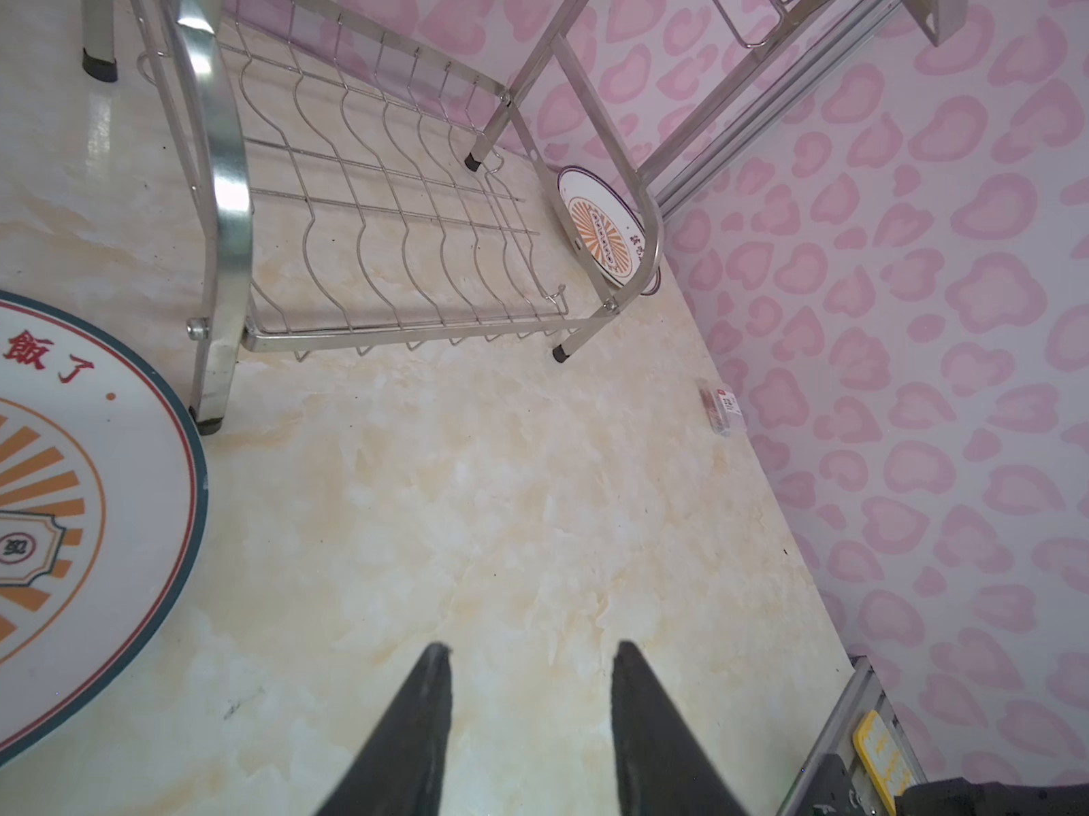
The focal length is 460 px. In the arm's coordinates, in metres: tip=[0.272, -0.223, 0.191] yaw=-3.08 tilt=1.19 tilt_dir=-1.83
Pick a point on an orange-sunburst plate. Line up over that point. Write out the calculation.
Orange-sunburst plate: pixel (49, 477)
Spot straight below the gripper: (277, 718)
Offset right in the image ≈ -0.114 m
Offset up in the image ≈ 0.078 m
Image right, in the arm's axes = (cos(yaw), sin(yaw)) = (cos(-3.08), sin(-3.08)) = (-0.998, -0.062)
Image up, in the arm's axes = (-sin(yaw), cos(yaw)) = (0.062, -0.998)
Move = offset right × image right + offset up × image up = -0.114 × (-0.998, -0.062) + 0.078 × (0.062, -0.998) = (0.119, -0.071) m
Target = tip + move = (0.272, -0.223) + (0.119, -0.071) = (0.391, -0.294) m
Length of the move = √(0.119² + (-0.071)²) = 0.139 m
Lined up to begin with (within 0.02 m)? 0.139 ≥ 0.02, so no
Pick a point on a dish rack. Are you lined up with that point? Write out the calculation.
Dish rack: pixel (398, 245)
Spot straight below the gripper: (277, 718)
Offset right in the image ≈ 0.003 m
Offset up in the image ≈ 0.316 m
Image right, in the arm's axes = (cos(yaw), sin(yaw)) = (cos(-3.08), sin(-3.08)) = (-0.998, -0.062)
Image up, in the arm's axes = (-sin(yaw), cos(yaw)) = (0.062, -0.998)
Move = offset right × image right + offset up × image up = 0.003 × (-0.998, -0.062) + 0.316 × (0.062, -0.998) = (0.017, -0.316) m
Target = tip + move = (0.272, -0.223) + (0.017, -0.316) = (0.289, -0.539) m
Length of the move = √(0.017² + (-0.316)²) = 0.316 m
Lined up (within 0.02 m)? 0.316 ≥ 0.02, so no
